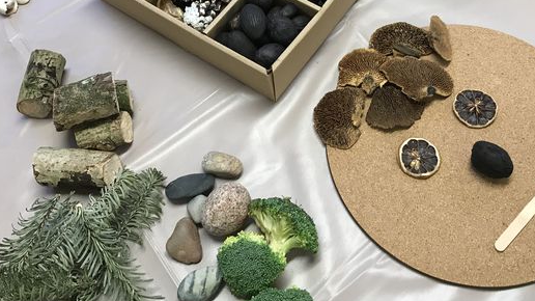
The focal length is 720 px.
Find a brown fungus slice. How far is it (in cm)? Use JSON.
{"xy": [418, 77], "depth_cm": 78.1}
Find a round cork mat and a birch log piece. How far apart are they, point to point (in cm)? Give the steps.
Round cork mat: pixel (473, 200), depth ≈ 72.7 cm
Birch log piece: pixel (76, 167), depth ≈ 73.0 cm
Gap in the image plane ≈ 40.2 cm
Depth gap = 73.0 − 72.7 = 0.3 cm
Straight-line distance = √(gap in the image plane² + depth gap²) = √(40.2² + 0.3²) = 40.2 cm
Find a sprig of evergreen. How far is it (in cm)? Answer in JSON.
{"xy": [64, 261], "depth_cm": 66.6}
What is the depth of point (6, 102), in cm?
81.9
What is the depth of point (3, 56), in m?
0.85
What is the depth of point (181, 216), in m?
0.74
